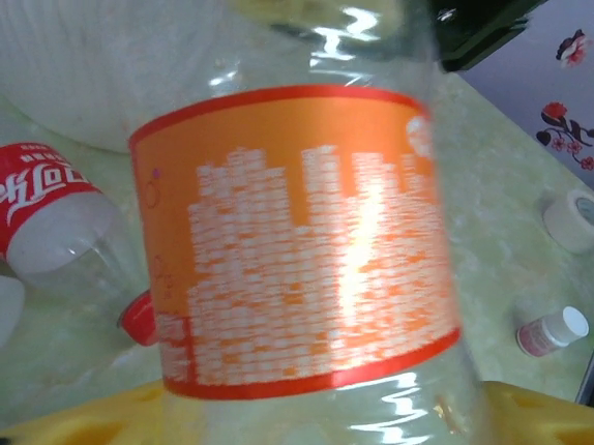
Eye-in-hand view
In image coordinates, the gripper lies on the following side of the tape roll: left.
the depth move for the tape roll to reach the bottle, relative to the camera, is closer
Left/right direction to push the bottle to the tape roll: right.
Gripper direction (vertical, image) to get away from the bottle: down.
